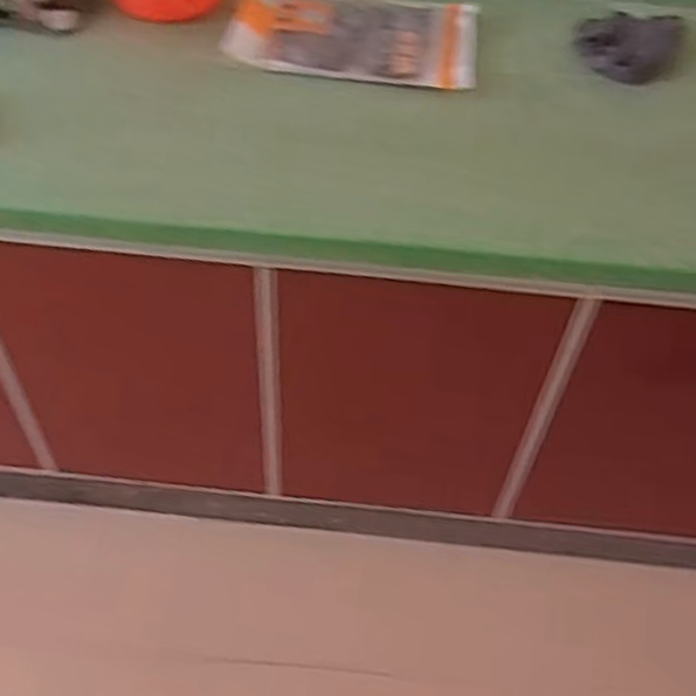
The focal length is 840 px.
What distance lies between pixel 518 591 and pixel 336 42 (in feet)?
3.033

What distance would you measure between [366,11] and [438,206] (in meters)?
0.351

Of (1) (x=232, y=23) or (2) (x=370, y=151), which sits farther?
(1) (x=232, y=23)

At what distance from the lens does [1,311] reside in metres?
1.113

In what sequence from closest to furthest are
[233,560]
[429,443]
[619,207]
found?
[619,207] < [429,443] < [233,560]

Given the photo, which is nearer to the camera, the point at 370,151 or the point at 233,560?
the point at 370,151

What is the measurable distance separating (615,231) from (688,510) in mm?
724

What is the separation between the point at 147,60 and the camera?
1.039m

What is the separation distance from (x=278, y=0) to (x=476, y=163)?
383 mm

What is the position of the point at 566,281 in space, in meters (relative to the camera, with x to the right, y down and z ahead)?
(0.241, -0.074, 0.927)

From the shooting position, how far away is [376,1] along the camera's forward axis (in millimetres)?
1151

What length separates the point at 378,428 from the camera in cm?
147.4

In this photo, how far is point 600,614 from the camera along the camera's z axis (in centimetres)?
134.1

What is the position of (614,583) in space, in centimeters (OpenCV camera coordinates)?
(42.0, 36.9, 133.8)

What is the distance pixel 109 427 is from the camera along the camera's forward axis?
128.2 centimetres

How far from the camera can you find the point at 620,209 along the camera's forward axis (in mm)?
888

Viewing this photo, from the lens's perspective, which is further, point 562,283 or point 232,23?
point 232,23

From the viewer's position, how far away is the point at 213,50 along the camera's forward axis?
1.055m

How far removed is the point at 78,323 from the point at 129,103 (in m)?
0.313

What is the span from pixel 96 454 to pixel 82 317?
0.282 meters

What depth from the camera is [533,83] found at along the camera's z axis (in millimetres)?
1077

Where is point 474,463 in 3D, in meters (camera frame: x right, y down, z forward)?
(0.214, 0.196, 1.438)

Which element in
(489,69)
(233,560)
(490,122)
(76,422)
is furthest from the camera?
(233,560)
